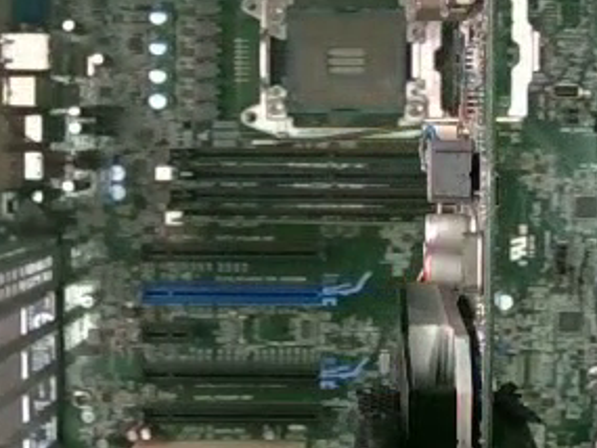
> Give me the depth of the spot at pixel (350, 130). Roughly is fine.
0.41 meters.
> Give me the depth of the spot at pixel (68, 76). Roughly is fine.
0.42 meters.
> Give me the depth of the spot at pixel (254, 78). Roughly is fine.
0.41 meters.
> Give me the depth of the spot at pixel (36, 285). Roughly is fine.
0.41 meters.
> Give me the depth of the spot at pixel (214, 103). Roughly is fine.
0.42 meters.
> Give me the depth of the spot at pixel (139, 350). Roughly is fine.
0.44 meters.
